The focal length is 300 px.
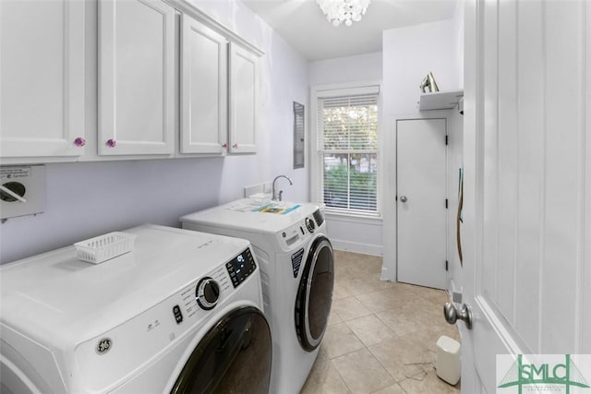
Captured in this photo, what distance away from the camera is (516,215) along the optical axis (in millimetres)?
553

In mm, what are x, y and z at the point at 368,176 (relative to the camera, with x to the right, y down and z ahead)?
(1007, -279, 4066)

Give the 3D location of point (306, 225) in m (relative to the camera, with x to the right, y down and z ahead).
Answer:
(0.06, 0.16, 1.67)

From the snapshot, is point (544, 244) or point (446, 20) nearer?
point (544, 244)

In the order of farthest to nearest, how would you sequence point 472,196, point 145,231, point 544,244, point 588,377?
point 145,231, point 472,196, point 544,244, point 588,377

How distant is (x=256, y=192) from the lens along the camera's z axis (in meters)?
2.80

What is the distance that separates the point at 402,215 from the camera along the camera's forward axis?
3.19 m

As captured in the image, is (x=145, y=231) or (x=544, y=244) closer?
(x=544, y=244)

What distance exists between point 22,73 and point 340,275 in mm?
3137

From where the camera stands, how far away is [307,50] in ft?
12.1

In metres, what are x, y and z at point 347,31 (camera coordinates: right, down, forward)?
(0.56, -1.77, 3.18)

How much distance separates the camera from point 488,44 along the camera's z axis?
0.69m

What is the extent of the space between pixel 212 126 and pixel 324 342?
1704 mm

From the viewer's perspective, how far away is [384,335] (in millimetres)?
2277

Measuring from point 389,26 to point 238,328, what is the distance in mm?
3219

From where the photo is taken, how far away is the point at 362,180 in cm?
411

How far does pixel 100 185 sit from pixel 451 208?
9.49ft

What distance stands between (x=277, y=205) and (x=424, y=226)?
1.80 meters

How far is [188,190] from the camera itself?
6.64ft

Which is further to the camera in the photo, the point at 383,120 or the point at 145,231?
the point at 383,120

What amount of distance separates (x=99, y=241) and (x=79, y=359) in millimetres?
701

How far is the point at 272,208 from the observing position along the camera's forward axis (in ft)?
6.40

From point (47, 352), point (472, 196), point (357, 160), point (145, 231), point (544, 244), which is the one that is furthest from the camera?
point (357, 160)
